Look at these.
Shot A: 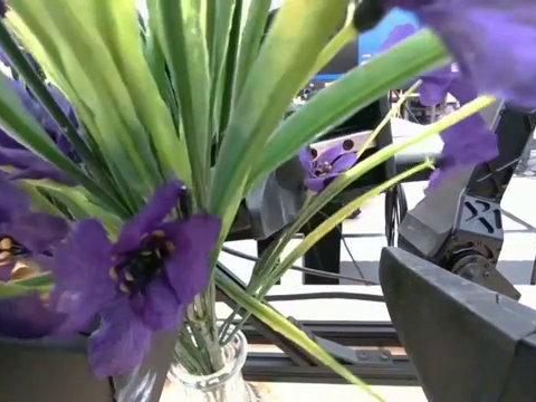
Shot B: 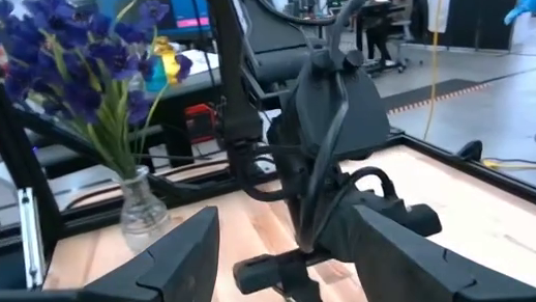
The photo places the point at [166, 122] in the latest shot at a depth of 92.2 centimetres.
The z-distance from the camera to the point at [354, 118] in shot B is 23.0 centimetres.
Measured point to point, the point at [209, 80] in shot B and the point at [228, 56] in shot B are 44.5 centimetres apart.
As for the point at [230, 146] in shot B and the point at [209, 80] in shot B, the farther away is the point at [209, 80] in shot B.
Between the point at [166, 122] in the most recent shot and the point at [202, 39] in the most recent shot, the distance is 31.4 centimetres.
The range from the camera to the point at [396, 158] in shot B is 71.7 centimetres.
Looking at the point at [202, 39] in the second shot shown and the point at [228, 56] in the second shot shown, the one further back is the point at [202, 39] in the second shot shown.
